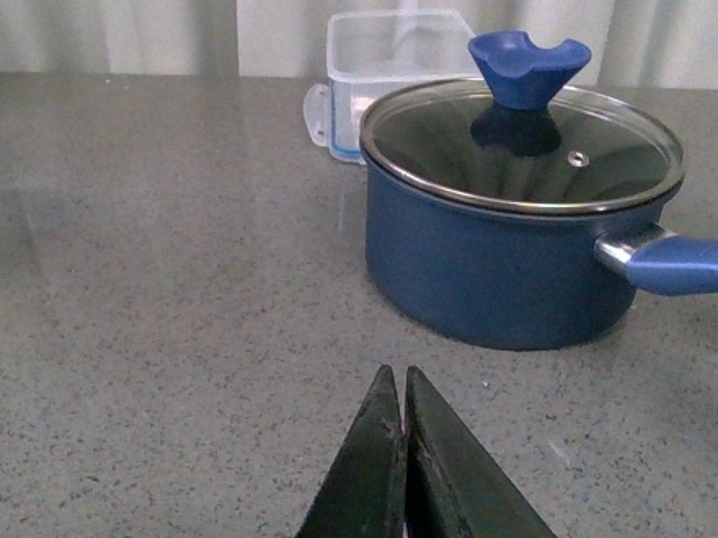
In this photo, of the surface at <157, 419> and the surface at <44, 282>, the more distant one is the surface at <44, 282>.
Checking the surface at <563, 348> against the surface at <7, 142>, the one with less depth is the surface at <563, 348>.
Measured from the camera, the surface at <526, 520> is 7.0 centimetres away.
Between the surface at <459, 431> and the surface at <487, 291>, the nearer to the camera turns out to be the surface at <459, 431>.
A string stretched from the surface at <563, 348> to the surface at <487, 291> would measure 5.9 centimetres.
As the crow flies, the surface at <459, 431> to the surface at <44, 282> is 35.6 centimetres.
